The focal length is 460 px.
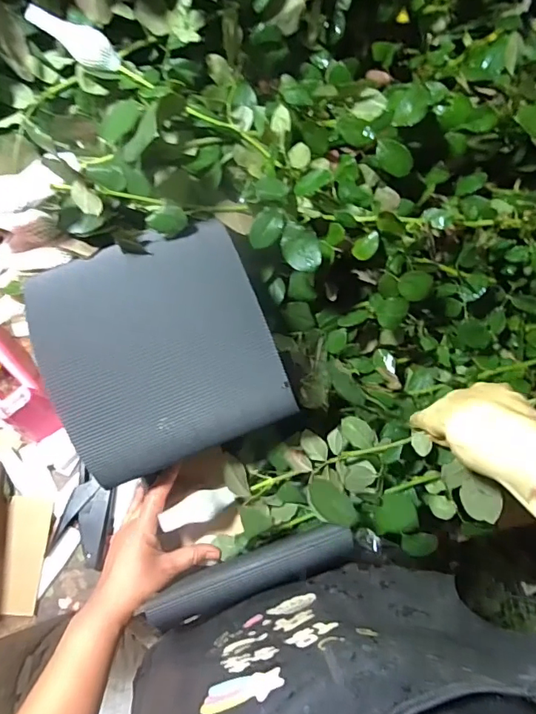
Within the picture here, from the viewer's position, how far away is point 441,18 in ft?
2.25

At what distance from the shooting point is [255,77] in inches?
23.11

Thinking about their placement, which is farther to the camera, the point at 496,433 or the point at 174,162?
the point at 174,162

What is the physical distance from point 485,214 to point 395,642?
49.7cm

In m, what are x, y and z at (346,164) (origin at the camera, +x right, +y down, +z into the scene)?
(0.090, -0.220, 0.530)

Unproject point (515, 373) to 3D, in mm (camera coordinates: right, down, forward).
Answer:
(337, 23, 633)

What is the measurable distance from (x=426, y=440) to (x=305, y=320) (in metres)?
0.20

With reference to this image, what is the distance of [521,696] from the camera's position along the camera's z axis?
9.02 inches

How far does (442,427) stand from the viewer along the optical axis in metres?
0.48

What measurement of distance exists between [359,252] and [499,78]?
29.3 cm

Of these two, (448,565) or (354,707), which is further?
(448,565)

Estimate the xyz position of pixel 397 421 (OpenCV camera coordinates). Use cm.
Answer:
(14.9, 7.5, 53.6)

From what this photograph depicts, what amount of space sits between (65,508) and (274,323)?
0.38 metres

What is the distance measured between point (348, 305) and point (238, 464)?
0.27m

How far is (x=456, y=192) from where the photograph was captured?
2.038 feet

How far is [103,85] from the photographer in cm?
49.0

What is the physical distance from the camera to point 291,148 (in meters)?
0.49

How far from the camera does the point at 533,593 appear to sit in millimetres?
1354

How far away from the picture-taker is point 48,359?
0.45 m

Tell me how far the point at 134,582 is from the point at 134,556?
0.97 inches

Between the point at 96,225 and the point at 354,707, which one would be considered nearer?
the point at 354,707

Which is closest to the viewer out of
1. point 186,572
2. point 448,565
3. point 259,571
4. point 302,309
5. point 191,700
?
point 191,700

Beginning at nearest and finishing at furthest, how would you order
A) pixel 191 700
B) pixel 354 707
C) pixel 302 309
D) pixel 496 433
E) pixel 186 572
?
1. pixel 354 707
2. pixel 191 700
3. pixel 496 433
4. pixel 186 572
5. pixel 302 309
